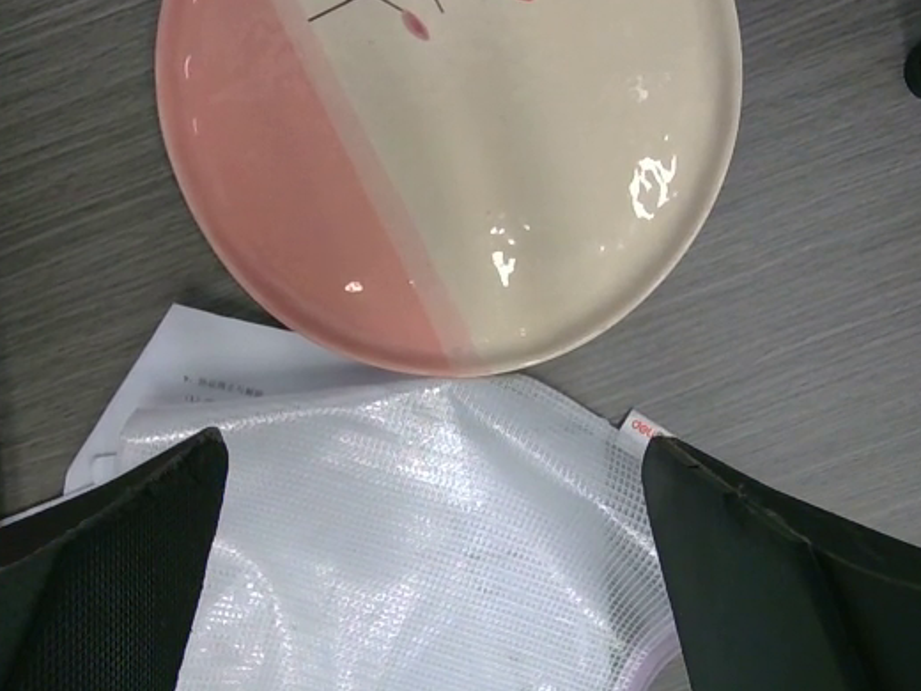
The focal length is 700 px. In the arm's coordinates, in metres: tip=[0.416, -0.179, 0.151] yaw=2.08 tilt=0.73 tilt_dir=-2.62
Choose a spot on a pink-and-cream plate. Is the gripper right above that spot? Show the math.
Pink-and-cream plate: pixel (456, 130)
Where the gripper would land: (447, 361)
Offset right in the picture ≈ 0.003 m
Offset up in the picture ≈ 0.088 m
Picture right, in the arm's axes = (cos(yaw), sin(yaw)) = (cos(2.08), sin(2.08)) = (-0.487, 0.873)
Picture up, in the arm's axes = (-sin(yaw), cos(yaw)) = (-0.873, -0.487)
Move = offset right × picture right + offset up × picture up = 0.003 × (-0.487, 0.873) + 0.088 × (-0.873, -0.487) = (-0.078, -0.040) m
New position = tip + move = (0.416, -0.179) + (-0.078, -0.040) = (0.338, -0.219) m
Length of the move = √((-0.078)² + (-0.040)²) = 0.088 m
Lined up (within 0.02 m)? 0.088 ≥ 0.02, so no
